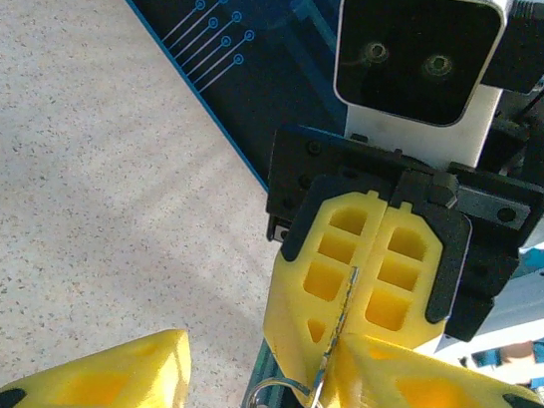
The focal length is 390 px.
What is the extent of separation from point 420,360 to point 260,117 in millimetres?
666

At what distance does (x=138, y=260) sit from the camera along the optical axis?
373 millimetres

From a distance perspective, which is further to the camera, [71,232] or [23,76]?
[23,76]

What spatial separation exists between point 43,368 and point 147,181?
0.789 feet

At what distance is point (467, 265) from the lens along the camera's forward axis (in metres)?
0.152

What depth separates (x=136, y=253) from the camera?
1.226ft

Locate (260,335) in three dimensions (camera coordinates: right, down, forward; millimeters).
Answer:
(-14, 161, 473)

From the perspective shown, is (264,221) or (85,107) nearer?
(85,107)

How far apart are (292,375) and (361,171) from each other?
3.09 inches

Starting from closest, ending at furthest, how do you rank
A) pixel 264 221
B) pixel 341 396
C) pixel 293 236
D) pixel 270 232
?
pixel 341 396 → pixel 293 236 → pixel 270 232 → pixel 264 221

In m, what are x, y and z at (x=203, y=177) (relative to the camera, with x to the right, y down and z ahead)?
(-0.098, -0.039, 0.557)

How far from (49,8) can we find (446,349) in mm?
594

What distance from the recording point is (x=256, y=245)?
0.581 meters

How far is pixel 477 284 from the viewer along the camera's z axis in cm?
15.3

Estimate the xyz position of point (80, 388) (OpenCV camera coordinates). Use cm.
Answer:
(-3.5, 3.4, 6.8)

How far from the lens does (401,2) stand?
0.102m

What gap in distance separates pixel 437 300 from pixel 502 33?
0.231ft

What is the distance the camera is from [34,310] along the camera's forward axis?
266 mm

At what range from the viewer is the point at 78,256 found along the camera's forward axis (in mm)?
318

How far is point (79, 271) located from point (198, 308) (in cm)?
13.8

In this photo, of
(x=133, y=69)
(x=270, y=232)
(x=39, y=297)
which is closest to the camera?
(x=270, y=232)

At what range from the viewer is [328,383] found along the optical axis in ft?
0.312

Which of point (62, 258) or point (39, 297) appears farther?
point (62, 258)
